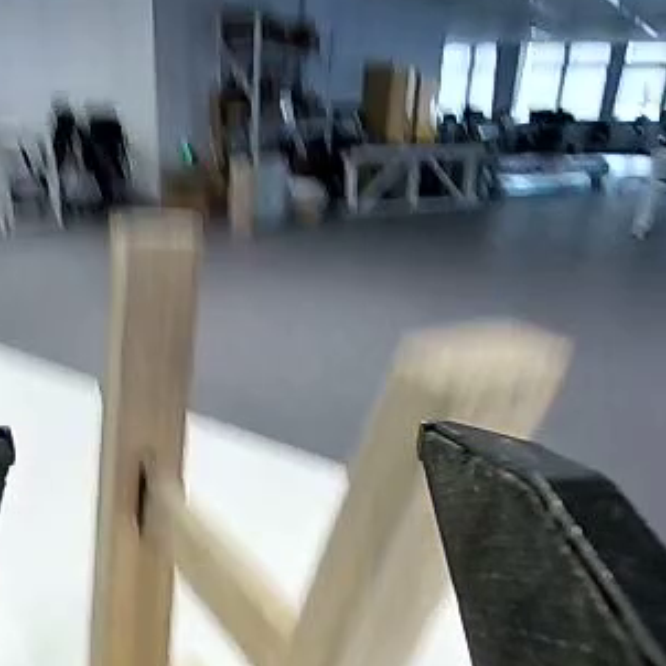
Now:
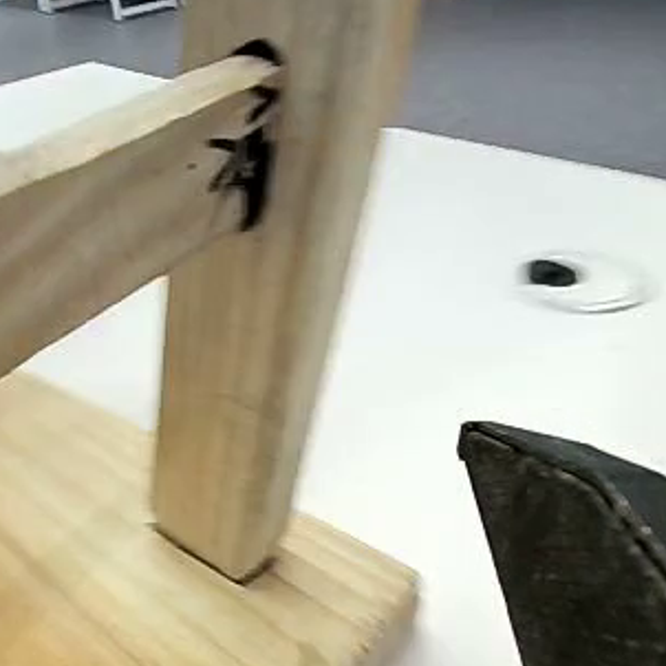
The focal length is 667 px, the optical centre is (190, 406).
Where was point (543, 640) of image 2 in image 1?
on the gripper
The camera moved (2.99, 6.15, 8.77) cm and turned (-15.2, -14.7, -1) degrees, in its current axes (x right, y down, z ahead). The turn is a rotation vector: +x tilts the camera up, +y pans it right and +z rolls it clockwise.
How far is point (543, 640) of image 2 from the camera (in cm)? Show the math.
Match in image 1: it moves with the camera, so can't triangulate
Estimated depth: about 7.7 cm
